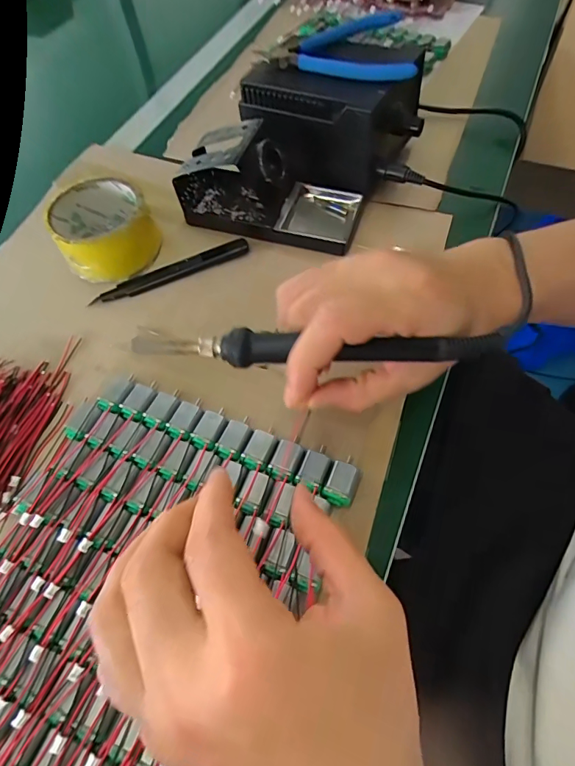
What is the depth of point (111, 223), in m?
0.349
